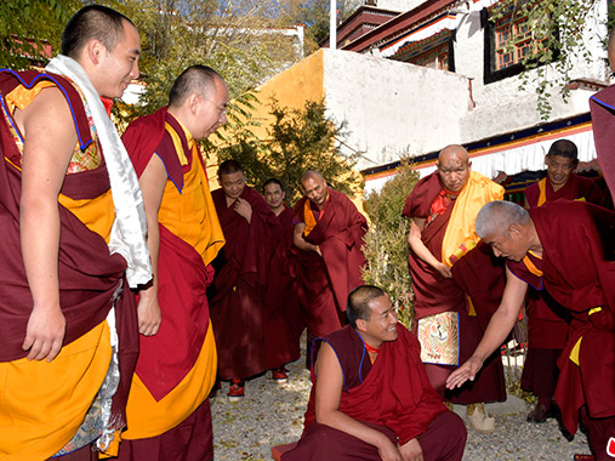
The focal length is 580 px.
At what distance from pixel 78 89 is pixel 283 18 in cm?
2216

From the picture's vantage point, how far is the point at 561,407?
3.00m

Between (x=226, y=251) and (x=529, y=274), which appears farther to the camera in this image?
(x=226, y=251)

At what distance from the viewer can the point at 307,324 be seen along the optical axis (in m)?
5.64

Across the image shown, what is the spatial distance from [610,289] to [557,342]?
1205 millimetres

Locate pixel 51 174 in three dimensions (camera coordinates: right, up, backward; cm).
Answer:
(-71, 16, -168)

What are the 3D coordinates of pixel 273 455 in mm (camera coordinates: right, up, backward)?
(-193, -1295, -3355)

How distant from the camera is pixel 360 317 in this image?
3121 mm

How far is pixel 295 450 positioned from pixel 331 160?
23.5ft

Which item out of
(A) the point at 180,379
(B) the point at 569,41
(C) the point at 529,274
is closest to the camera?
(A) the point at 180,379

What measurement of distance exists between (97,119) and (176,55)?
12.7m

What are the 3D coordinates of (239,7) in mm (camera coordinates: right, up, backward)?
(-2330, 7708, -20630)

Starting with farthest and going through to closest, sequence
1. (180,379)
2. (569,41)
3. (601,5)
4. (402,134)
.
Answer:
(402,134) → (601,5) → (569,41) → (180,379)

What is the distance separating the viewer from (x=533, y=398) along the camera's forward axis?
4.33 meters

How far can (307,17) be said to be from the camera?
29.4 m

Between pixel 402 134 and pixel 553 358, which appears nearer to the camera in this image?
pixel 553 358

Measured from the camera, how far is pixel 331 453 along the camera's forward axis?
2865mm

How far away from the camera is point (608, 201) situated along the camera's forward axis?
413 cm

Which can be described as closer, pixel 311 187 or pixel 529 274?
pixel 529 274

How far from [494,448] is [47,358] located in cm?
278

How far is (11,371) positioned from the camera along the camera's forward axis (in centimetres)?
173

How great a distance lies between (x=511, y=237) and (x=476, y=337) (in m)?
1.32

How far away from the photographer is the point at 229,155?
33.9 ft
